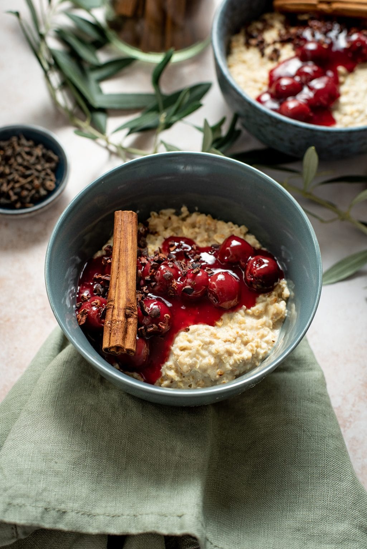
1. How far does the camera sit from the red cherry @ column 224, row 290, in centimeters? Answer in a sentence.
From the viewpoint of this photo, the red cherry @ column 224, row 290 is 43.6 centimeters away.
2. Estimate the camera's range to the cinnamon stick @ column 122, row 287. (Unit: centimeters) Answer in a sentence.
The range from the camera to the cinnamon stick @ column 122, row 287 is 43.2 centimeters.
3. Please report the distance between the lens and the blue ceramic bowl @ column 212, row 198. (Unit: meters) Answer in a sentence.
Along the camera's viewing axis, the blue ceramic bowl @ column 212, row 198 is 0.476 meters out.
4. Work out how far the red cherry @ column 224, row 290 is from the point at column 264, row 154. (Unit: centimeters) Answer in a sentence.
As the crow flies, the red cherry @ column 224, row 290 to the point at column 264, row 154 is 14.7 centimeters.
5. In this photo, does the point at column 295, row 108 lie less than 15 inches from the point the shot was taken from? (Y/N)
N
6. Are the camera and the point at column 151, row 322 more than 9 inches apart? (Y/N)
Y
